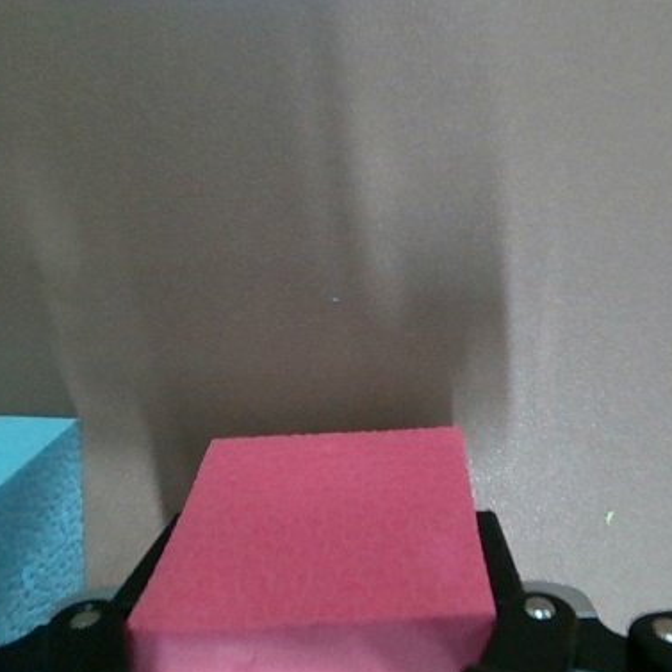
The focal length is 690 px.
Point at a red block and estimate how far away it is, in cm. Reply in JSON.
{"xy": [318, 585], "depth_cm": 11.3}
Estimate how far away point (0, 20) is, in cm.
15.9
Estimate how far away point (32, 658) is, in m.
0.108
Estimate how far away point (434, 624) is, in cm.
10.6
